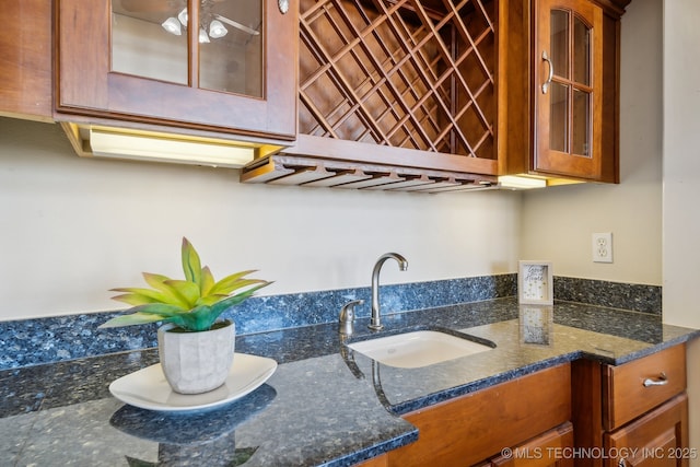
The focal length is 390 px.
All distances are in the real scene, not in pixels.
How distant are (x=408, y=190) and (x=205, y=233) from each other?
2.37ft

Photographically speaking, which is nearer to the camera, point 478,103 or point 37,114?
point 37,114

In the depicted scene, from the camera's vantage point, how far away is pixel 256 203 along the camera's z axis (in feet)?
3.86

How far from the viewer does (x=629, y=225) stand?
1.46 meters

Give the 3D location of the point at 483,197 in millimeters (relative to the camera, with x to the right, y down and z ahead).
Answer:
(578, -156, 1684)

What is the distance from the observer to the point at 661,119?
4.50ft

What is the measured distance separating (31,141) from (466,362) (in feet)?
3.69

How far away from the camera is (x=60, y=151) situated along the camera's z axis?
0.92 meters

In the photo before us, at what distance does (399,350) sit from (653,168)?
1.11 metres

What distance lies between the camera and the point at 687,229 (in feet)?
4.16

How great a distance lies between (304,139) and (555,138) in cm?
86

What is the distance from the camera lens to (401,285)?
1.43 meters

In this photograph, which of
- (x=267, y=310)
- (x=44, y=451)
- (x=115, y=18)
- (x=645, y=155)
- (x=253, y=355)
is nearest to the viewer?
(x=44, y=451)

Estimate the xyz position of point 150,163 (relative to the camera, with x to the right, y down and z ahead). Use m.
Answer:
(-0.52, -0.18, 1.02)

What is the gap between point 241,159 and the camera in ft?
3.20

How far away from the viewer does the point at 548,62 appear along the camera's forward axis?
1197 mm

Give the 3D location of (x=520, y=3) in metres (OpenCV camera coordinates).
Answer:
(0.53, -0.72, 1.22)

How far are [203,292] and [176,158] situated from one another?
37 cm

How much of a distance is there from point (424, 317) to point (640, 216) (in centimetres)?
88

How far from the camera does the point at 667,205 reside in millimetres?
1311

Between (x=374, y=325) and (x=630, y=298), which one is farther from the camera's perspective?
(x=630, y=298)

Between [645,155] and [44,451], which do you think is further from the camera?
[645,155]

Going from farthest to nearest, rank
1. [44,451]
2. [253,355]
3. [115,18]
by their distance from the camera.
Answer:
1. [253,355]
2. [115,18]
3. [44,451]
